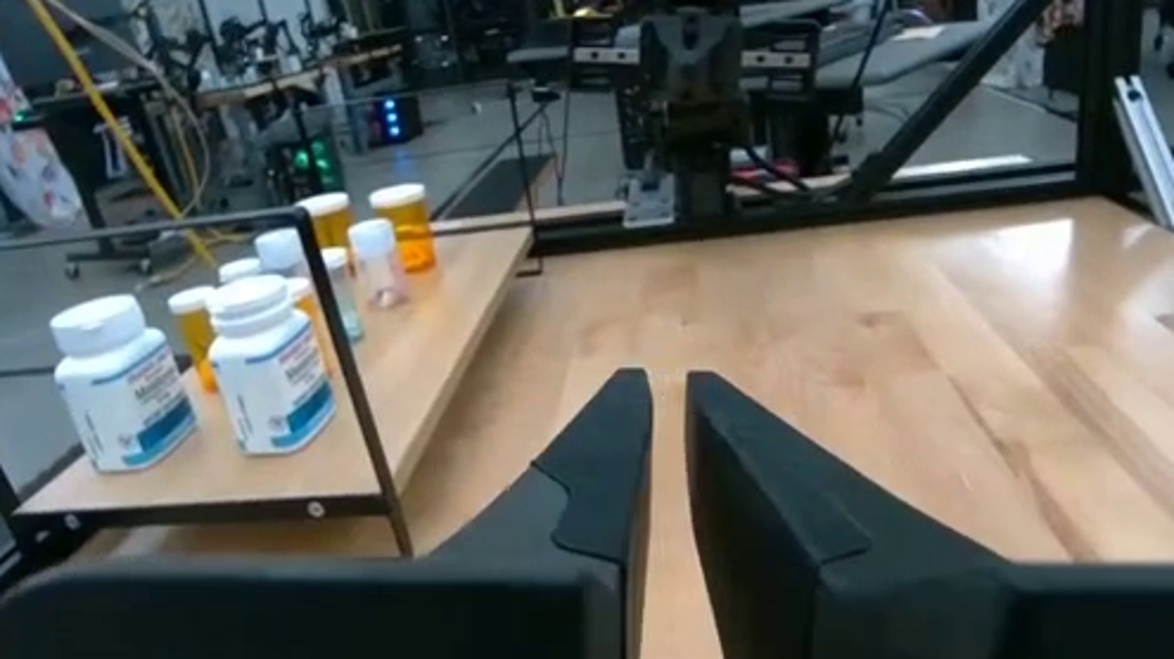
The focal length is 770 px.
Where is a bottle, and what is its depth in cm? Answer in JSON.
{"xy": [115, 375], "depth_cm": 37.8}
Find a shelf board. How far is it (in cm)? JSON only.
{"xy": [209, 482], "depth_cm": 37.2}
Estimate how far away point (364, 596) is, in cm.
3.6
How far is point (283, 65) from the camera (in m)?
4.582
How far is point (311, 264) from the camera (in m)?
0.307
